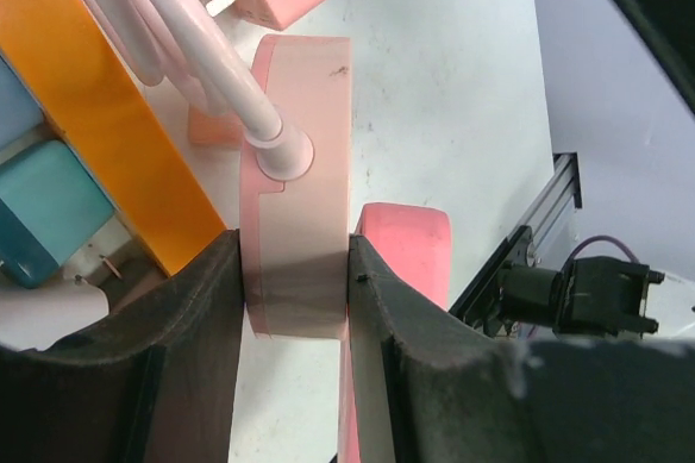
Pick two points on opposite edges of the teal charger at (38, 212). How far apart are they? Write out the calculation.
Actual size ≈ 4.2 cm
Edge pixels: (0, 167), (73, 254)
Apparent size = √((73 - 0)² + (254 - 167)²) = 114 px
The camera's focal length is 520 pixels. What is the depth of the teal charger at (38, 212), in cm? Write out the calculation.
Distance = focal length · actual size / apparent size = 520 · 4.2 / 114 = 19.2 cm
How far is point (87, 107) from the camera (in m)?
0.185
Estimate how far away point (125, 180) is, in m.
0.199
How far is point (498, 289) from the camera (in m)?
0.559
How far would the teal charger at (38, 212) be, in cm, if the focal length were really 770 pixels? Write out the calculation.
Distance = focal length · actual size / apparent size = 770 · 4.2 / 114 = 28.4 cm
